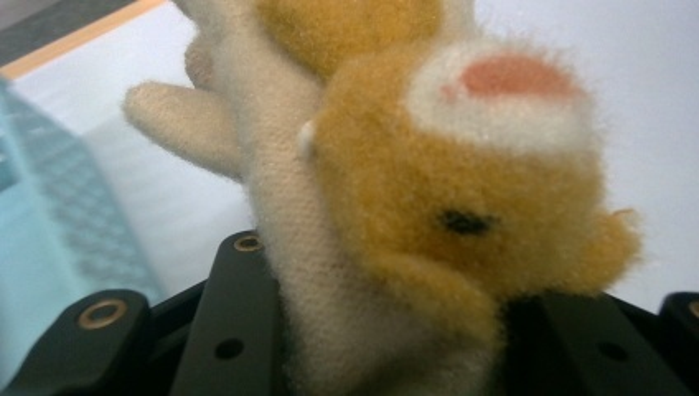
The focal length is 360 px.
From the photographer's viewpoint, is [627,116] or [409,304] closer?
[409,304]

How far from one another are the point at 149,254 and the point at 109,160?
0.250 feet

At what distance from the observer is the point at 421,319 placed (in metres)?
0.064

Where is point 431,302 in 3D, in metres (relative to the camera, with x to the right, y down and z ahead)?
(0.014, 0.018, 0.061)

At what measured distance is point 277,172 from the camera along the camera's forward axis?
0.070 metres

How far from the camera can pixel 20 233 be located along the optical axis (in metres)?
0.225

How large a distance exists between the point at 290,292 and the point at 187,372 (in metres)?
0.022

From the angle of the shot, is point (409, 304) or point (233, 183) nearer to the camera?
point (409, 304)

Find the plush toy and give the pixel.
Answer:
[429,205]

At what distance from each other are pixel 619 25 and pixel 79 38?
0.412 meters

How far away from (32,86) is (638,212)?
0.429m

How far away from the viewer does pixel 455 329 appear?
63 millimetres

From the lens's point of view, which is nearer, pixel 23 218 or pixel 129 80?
pixel 23 218

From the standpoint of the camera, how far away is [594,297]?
0.214 feet

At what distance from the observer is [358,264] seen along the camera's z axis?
64mm

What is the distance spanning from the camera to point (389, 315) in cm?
6.5

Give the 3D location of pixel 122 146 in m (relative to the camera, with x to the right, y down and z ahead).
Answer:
(-0.158, -0.036, 0.247)

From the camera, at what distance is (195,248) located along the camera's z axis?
223 mm
